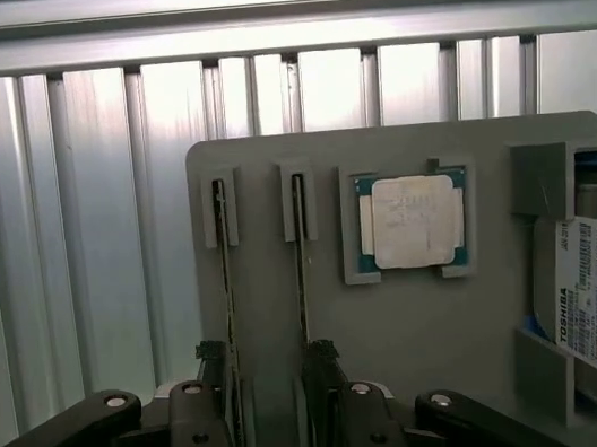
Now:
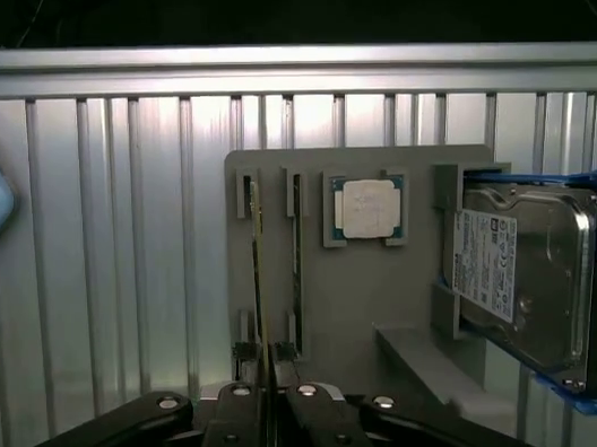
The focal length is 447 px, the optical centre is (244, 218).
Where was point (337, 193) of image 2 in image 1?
[363, 200]
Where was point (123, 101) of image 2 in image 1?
[40, 79]
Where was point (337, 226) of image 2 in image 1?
[365, 251]
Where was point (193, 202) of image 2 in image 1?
[148, 224]
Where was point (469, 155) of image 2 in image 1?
[566, 129]
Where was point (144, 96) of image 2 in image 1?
[70, 70]
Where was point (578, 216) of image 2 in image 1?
out of view
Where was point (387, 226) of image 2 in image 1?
[443, 247]
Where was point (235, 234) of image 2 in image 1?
[210, 270]
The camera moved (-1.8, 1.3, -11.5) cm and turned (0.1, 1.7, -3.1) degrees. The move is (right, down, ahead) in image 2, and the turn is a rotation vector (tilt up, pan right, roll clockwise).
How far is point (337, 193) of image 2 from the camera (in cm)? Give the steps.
Match in image 1: (363, 200)
Lens distortion: small
Without the rotation = (363, 200) rotated by (-0.1, -1.7, 3.1) degrees = (350, 207)
Disparity in y = 207 − 193 = 14 px
Pixels from centre = 207 − 218 = -11 px
Depth = (focal length × move down − pixels from centre × move ahead) ÷ disparity = (447 × 1.3 − (-11) × (-11.5)) ÷ 14 = (581.1 − 126.5) ÷ 14 = 454.6 ÷ 14 = 32.5 cm
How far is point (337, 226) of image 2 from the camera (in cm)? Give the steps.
Match in image 1: (365, 251)
Lens distortion: small
Without the rotation = (365, 251) rotated by (-0.1, -1.7, 3.1) degrees = (349, 258)
Disparity in y = 258 − 226 = 32 px
Pixels from centre = 258 − 218 = 40 px
Depth = (focal length × move down − pixels from centre × move ahead) ÷ disparity = (447 × 1.3 − 40 × (-11.5)) ÷ 32 = (581.1 − (-460)) ÷ 32 = 1041.1 ÷ 32 = 32.5 cm
